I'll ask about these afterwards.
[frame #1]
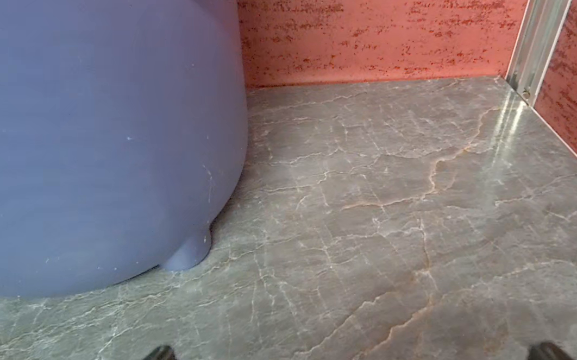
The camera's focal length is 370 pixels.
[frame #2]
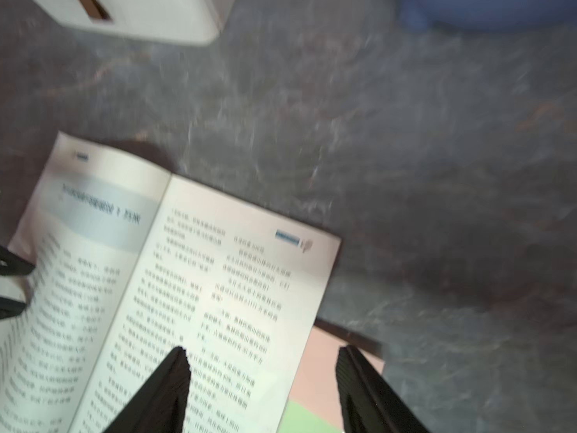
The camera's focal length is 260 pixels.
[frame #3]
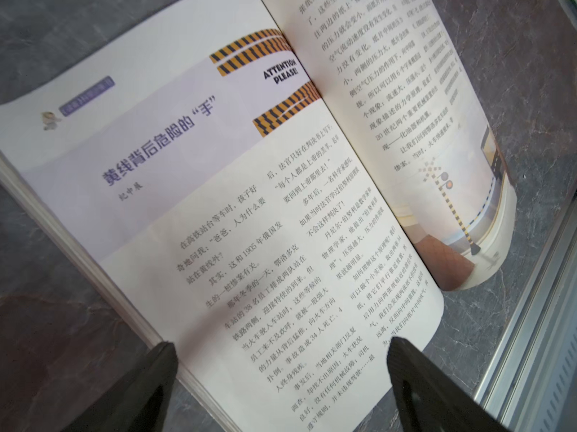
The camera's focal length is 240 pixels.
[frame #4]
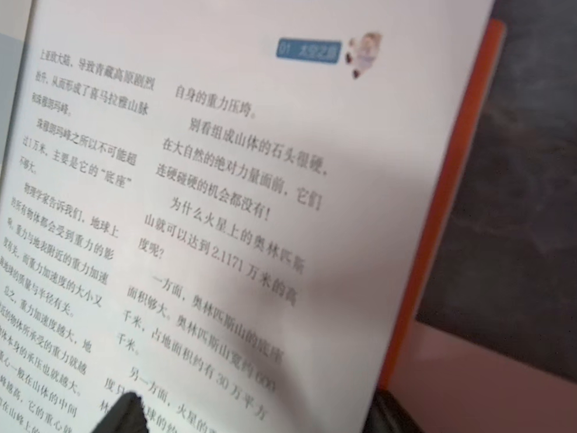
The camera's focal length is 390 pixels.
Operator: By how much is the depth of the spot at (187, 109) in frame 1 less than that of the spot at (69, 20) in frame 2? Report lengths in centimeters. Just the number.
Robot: 11
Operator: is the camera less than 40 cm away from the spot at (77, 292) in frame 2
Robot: yep
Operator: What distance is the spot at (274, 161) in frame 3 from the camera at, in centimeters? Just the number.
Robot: 15
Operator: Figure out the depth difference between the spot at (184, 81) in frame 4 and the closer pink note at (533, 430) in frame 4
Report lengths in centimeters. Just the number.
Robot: 2
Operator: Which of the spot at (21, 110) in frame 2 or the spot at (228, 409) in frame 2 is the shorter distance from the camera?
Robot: spot at (228, 409) in frame 2
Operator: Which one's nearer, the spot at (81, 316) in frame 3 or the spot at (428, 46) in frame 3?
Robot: spot at (81, 316) in frame 3
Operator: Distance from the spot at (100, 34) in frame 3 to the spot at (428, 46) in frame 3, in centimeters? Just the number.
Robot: 22
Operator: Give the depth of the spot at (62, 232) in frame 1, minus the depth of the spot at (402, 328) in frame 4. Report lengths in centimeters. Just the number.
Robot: 9
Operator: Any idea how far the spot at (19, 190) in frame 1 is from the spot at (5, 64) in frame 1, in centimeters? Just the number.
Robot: 6
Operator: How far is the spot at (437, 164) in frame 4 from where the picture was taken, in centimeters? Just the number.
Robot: 10
